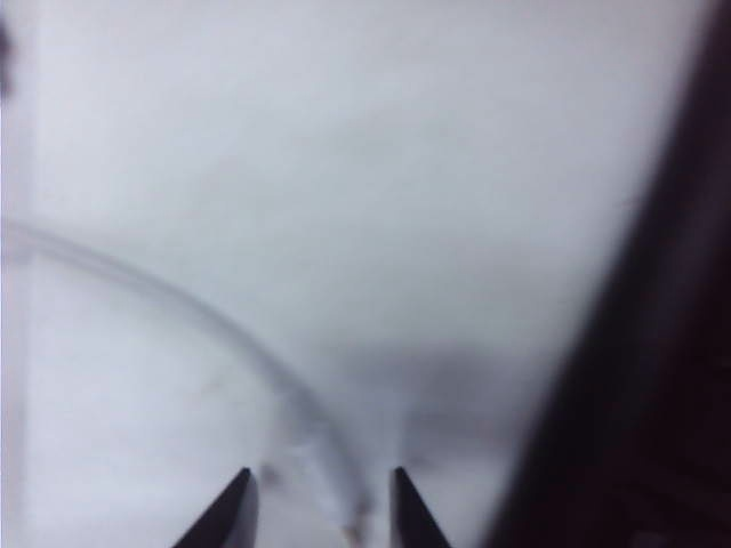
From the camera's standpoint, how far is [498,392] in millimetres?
110

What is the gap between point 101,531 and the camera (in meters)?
0.107

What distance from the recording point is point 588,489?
0.099m

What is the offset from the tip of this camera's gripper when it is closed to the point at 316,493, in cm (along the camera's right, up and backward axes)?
(-0.3, -1.0, -1.4)

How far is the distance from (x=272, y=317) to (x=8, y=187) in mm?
56

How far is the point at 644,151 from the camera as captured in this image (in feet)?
0.353

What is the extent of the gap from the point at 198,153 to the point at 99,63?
2.5 cm

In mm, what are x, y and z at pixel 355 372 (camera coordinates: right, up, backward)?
(-3, -21, -108)

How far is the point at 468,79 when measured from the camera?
0.345 feet

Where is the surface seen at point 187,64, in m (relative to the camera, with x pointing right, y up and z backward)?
(-0.036, 0.040, -0.101)

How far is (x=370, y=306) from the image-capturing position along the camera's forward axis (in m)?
0.107

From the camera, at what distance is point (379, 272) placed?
0.350 feet

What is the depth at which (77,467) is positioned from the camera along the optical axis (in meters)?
0.106

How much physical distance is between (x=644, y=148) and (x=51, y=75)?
4.65 inches

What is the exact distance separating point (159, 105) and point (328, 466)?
8.0 cm

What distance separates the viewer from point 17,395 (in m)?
0.104

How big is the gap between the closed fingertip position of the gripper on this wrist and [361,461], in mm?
16

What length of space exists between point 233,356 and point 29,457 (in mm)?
46

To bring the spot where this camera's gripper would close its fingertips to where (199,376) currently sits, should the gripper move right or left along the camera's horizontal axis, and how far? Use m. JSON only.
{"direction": "left", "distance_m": 0.026}

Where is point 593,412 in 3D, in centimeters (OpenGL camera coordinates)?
(4.3, -2.7, -10.2)

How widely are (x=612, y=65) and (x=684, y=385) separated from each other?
0.065 m

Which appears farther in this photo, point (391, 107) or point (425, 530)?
point (391, 107)

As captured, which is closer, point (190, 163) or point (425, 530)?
point (425, 530)
